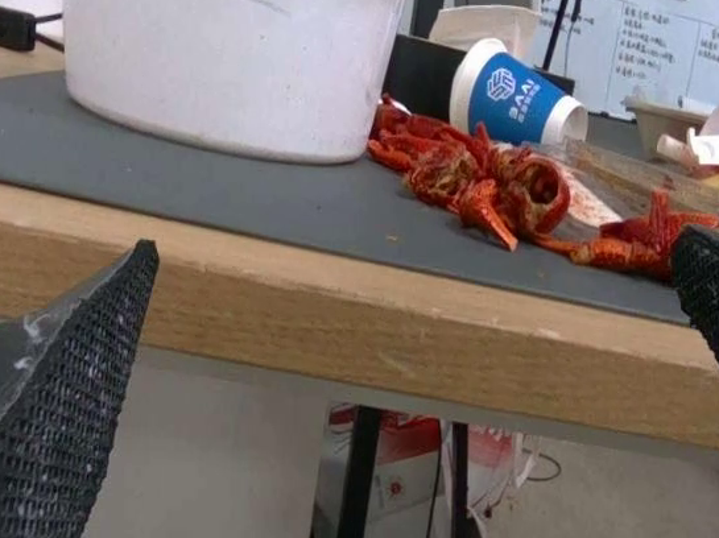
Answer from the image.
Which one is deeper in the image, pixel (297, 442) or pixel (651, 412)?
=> pixel (297, 442)
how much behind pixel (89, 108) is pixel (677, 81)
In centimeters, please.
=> 228.7 cm
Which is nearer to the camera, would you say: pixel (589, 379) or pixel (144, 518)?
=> pixel (589, 379)
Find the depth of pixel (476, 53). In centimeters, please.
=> 61.5 cm
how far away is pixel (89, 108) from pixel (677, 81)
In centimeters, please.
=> 276.8 cm
